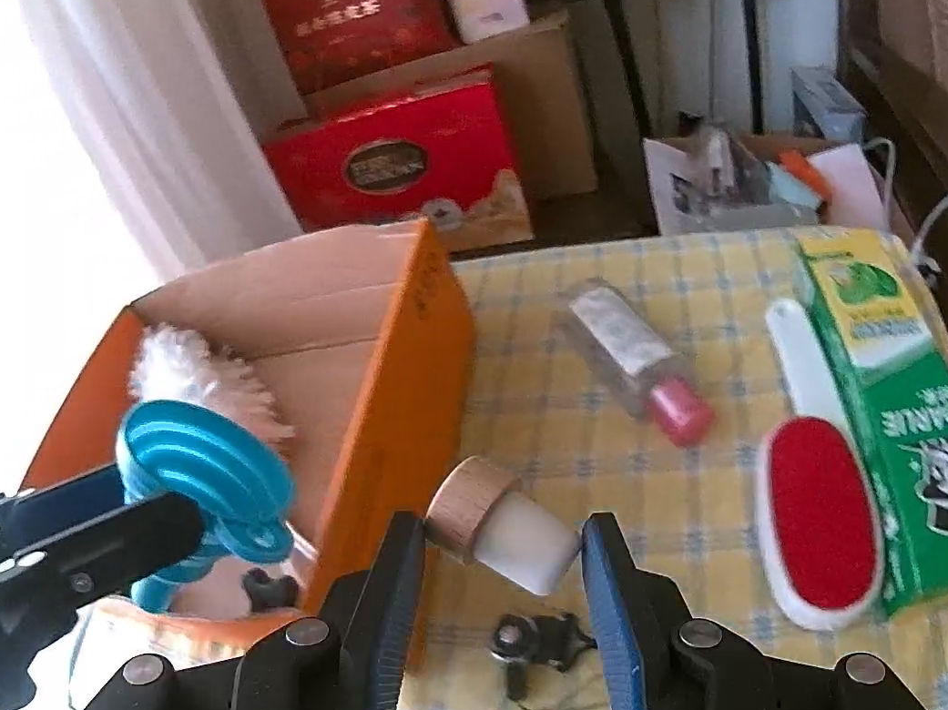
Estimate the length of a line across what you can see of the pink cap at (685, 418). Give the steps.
Actual span ≈ 3.8 cm
Endpoints: (653, 385), (703, 437)
Span in the image = √((703 - 653)² + (437 - 385)²) = 72 px
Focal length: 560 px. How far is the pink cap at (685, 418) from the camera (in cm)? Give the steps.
Distance from the camera = focal length · actual span / span in the image = 560 · 3.8 / 72 = 29.6 cm
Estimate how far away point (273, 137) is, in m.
0.664
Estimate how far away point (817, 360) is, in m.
0.279
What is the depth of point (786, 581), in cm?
20.4
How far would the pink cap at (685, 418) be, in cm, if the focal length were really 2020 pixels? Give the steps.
Distance from the camera = focal length · actual span / span in the image = 2020 · 3.8 / 72 = 106.6 cm
